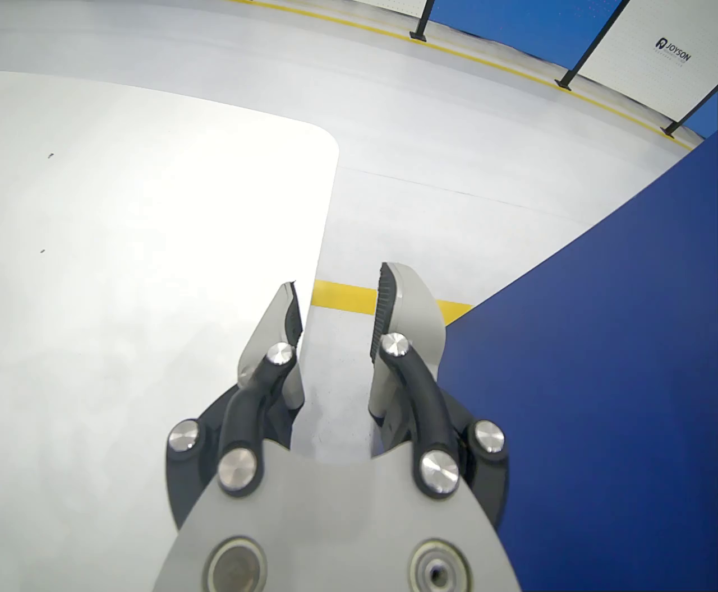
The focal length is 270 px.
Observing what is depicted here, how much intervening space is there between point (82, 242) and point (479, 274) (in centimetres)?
113.6

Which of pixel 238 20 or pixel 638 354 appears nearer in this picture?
pixel 638 354

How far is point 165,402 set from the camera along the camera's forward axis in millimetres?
182

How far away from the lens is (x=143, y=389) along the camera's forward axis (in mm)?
183

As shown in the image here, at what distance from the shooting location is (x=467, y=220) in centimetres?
121.0

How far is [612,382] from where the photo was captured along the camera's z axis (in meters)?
0.17

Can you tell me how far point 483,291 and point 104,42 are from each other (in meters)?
2.47

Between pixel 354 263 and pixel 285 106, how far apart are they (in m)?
1.00

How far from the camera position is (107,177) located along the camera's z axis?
0.26m

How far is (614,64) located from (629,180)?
1.25 metres

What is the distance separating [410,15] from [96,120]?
2.81 metres

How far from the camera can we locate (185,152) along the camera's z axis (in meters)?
0.29

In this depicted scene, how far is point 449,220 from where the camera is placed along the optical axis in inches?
46.77

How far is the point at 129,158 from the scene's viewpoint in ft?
0.90

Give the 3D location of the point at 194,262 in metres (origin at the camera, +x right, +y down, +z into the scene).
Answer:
(-0.135, -0.020, 0.234)

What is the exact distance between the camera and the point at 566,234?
51.53 inches

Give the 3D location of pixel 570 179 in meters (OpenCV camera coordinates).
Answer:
(1.363, -0.645, 1.551)

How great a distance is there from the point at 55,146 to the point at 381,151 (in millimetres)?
1283

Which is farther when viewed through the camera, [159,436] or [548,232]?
[548,232]

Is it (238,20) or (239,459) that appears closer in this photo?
(239,459)

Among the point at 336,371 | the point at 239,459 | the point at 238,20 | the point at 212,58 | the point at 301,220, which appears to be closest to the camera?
the point at 239,459

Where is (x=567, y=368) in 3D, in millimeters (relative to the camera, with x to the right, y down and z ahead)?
(175, 67, 203)

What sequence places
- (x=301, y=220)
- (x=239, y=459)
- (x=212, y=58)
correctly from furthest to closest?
(x=212, y=58)
(x=301, y=220)
(x=239, y=459)
